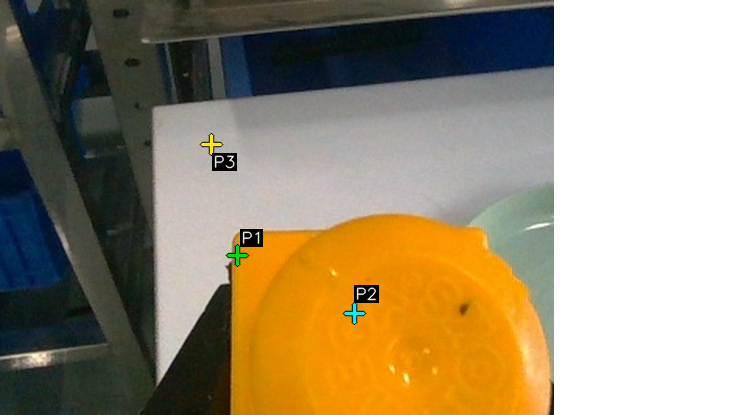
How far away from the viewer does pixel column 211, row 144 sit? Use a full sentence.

Pixel column 211, row 144 lies at roughly 41.1 centimetres from the camera.

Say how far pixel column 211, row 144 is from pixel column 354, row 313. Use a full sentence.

The segment joining pixel column 211, row 144 and pixel column 354, row 313 has a length of 35.4 centimetres.

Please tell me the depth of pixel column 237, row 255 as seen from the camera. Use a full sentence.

The estimated depth of pixel column 237, row 255 from the camera is 8.4 centimetres.

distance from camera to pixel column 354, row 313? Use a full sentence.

From where the picture was taken, pixel column 354, row 313 is about 6.4 centimetres away.

